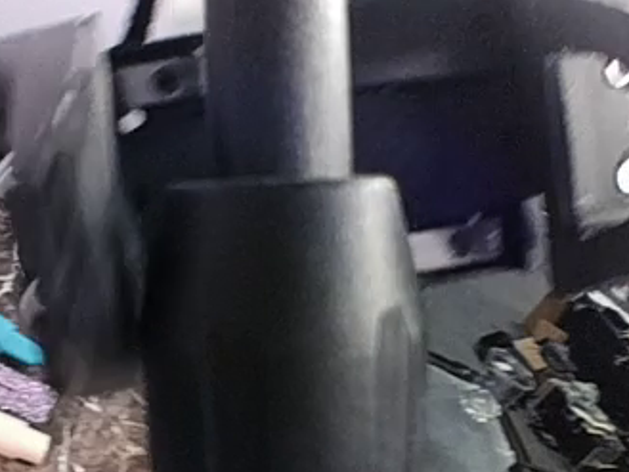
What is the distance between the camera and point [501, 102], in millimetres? Looks like 130 mm.
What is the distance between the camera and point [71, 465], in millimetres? Looks like 485 mm.
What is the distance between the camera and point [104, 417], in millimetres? Looks like 549 mm.
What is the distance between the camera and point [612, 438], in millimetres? Looks like 3006 mm.
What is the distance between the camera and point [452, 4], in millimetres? Looks like 122 mm.
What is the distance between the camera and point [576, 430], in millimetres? Looks like 2996 mm.
